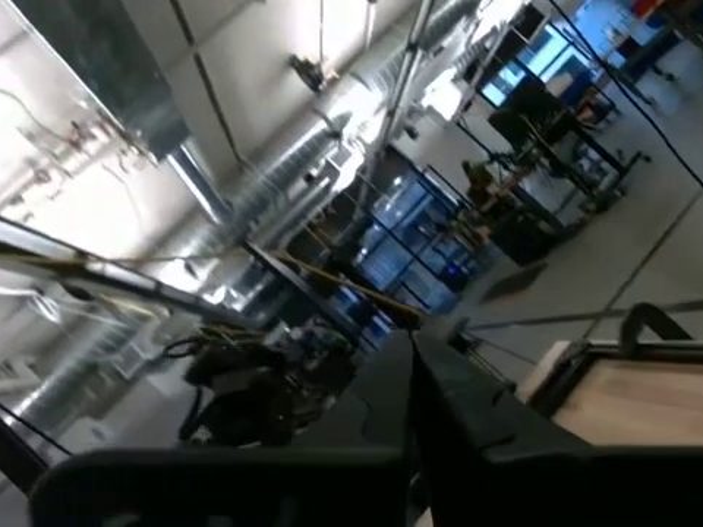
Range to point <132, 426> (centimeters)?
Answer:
Approximately 467.1 cm
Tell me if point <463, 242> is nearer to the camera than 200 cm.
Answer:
No
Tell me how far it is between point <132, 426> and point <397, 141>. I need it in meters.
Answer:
Approximately 3.921 m
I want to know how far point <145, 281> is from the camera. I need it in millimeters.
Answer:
Approximately 3370 mm
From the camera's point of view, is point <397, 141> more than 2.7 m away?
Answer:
Yes
